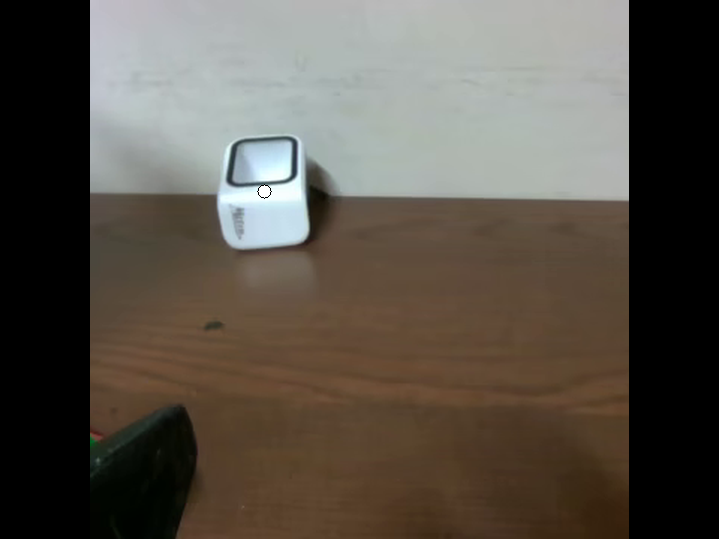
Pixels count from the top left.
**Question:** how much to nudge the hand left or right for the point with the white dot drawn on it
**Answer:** Left 170 millimeters.

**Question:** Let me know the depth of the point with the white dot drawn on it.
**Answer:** 486 millimeters.

